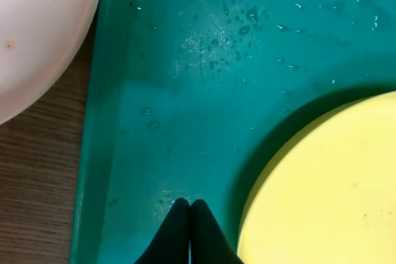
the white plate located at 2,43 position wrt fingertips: 8.6 centimetres left, 4.9 centimetres up and 5.2 centimetres forward
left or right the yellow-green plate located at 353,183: Right
